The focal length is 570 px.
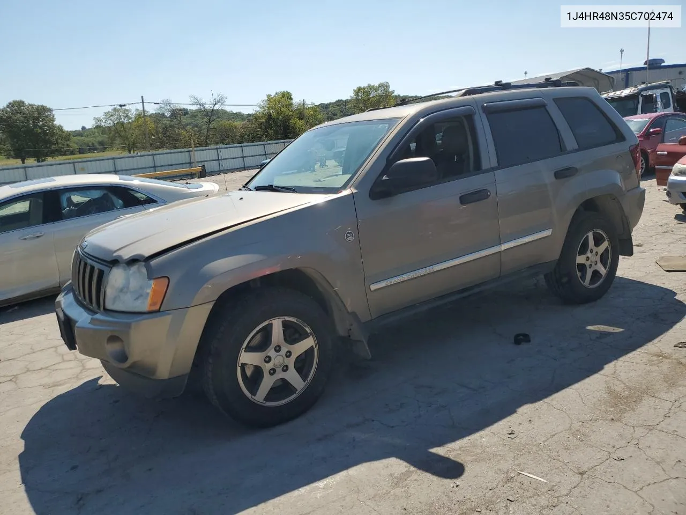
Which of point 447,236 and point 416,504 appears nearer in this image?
point 416,504

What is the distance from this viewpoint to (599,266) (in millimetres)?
5246

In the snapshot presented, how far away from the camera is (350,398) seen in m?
3.90

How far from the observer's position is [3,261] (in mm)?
6551

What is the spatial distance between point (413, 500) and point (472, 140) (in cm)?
279

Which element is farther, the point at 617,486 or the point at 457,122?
the point at 457,122

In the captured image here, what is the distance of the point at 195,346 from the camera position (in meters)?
3.28

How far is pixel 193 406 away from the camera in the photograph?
4.01 metres

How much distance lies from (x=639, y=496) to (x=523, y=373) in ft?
4.75

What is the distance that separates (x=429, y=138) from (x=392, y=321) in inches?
56.0

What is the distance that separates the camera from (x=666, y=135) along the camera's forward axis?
13609mm

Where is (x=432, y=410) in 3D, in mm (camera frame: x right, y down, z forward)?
(572, 972, 3633)

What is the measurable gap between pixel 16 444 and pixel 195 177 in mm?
29822

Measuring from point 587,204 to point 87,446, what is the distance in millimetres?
4522

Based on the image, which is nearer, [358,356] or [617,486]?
[617,486]

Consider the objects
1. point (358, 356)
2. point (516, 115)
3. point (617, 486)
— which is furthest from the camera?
point (516, 115)

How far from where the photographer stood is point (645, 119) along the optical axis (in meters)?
13.8

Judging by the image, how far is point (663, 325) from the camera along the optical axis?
4660 mm

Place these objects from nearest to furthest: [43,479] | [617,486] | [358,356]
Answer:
[617,486] → [43,479] → [358,356]

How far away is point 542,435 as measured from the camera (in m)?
3.22

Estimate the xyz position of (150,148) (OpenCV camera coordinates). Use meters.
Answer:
(-23.46, -13.28, 69.38)

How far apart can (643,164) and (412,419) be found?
1282 centimetres

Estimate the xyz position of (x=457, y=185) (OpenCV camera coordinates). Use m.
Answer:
(0.85, -0.53, 4.25)
